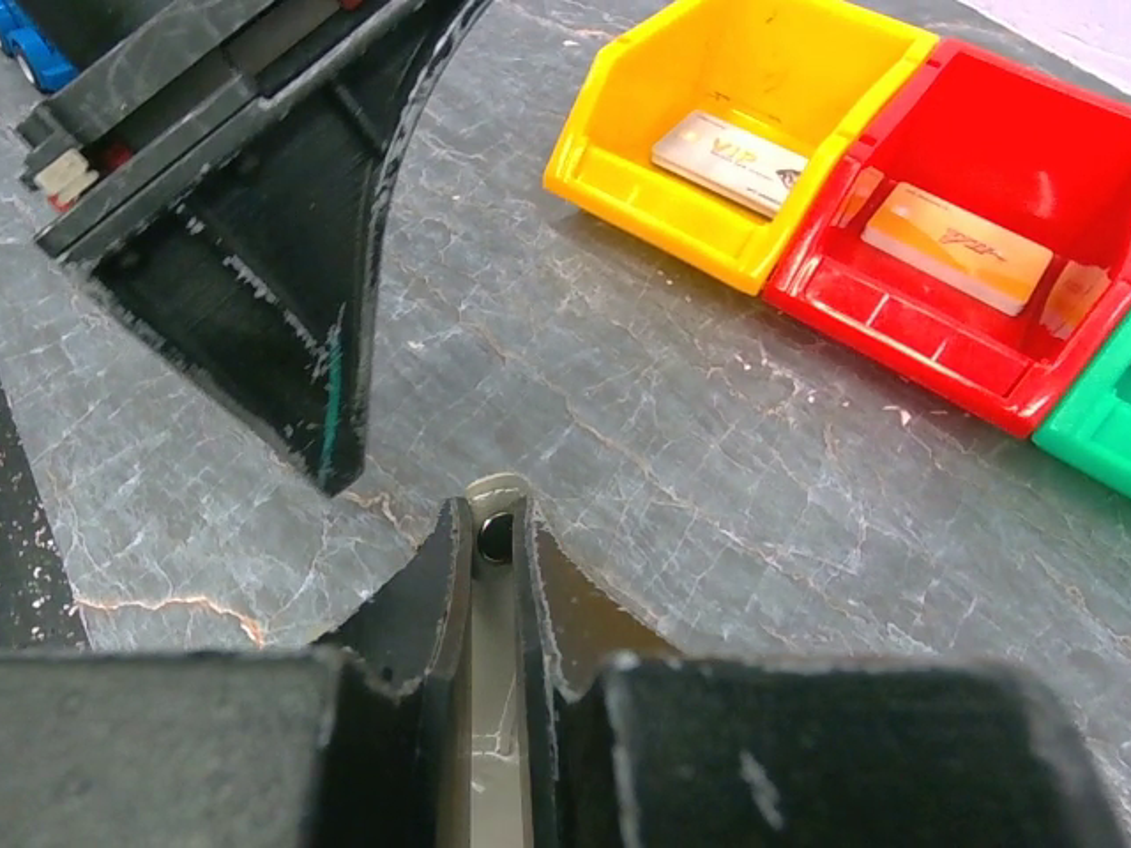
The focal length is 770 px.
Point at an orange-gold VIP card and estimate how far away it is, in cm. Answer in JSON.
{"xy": [967, 251], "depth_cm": 39.1}
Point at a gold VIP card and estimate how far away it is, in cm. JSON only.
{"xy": [728, 159], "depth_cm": 42.0}
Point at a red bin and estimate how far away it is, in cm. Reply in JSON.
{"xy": [1039, 154], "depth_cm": 38.2}
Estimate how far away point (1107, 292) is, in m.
0.285
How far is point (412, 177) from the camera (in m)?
0.413
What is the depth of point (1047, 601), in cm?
28.9
